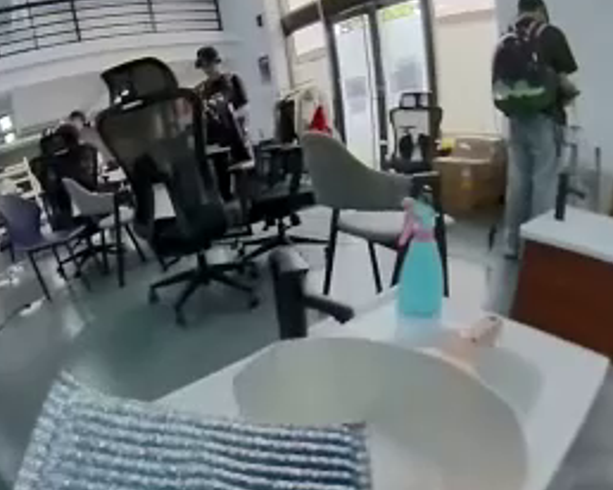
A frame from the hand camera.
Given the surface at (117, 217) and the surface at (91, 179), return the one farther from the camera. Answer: the surface at (91, 179)
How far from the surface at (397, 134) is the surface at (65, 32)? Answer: about 5.10 m
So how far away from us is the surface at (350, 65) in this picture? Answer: about 5.30 m
